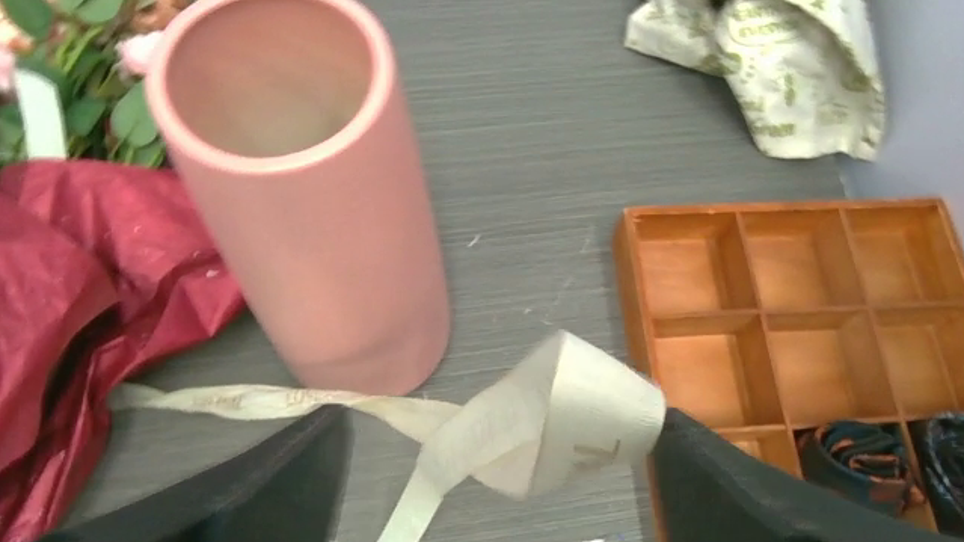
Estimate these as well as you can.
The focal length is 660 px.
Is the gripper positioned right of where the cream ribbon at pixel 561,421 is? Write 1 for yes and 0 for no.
0
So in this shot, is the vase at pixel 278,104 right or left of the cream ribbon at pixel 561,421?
Left.
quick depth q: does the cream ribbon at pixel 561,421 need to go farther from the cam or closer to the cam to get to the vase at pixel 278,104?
Farther.
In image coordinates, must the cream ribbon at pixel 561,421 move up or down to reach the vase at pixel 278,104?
Up.
